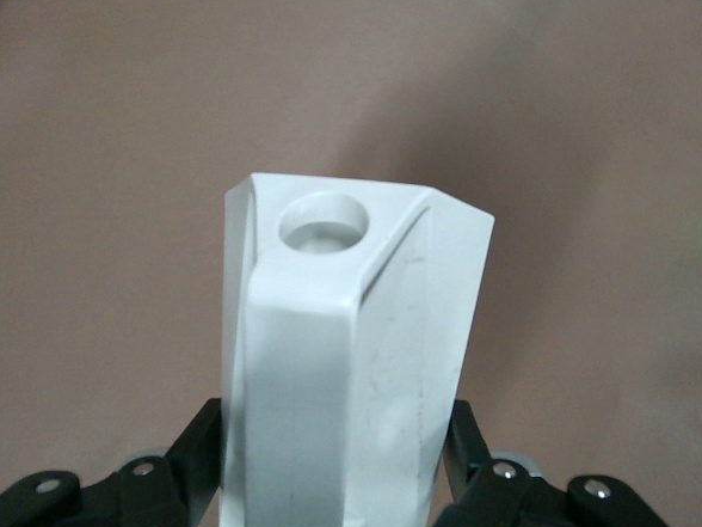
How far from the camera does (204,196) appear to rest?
497mm

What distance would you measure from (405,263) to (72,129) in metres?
0.480

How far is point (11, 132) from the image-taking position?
0.467 meters

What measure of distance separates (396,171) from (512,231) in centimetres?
16.0

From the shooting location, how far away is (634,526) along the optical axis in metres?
0.089

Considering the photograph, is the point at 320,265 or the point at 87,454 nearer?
the point at 320,265

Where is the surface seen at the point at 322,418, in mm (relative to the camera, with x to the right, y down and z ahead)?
(-7, 38, 114)

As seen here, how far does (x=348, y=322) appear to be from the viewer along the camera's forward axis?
0.105 meters

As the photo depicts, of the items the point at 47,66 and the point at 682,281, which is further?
the point at 682,281

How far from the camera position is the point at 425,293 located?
138 millimetres

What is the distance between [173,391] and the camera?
1.539 feet

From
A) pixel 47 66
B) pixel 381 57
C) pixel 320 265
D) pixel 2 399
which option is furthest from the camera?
pixel 381 57

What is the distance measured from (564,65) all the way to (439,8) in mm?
183

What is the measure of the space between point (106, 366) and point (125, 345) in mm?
25

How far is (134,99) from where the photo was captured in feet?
1.622

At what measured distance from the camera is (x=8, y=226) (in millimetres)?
457

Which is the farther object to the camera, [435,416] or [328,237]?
[435,416]

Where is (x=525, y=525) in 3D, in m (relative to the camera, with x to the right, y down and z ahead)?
(0.036, 0.054, 0.095)

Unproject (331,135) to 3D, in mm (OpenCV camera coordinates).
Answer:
(-22, -147, 532)

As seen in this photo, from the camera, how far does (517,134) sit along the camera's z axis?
22.71 inches

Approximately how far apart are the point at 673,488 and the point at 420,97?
0.573m

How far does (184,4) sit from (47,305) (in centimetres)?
35.3

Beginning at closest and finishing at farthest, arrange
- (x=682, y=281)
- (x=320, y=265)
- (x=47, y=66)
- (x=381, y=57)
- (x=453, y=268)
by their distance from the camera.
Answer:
(x=320, y=265) → (x=453, y=268) → (x=47, y=66) → (x=381, y=57) → (x=682, y=281)
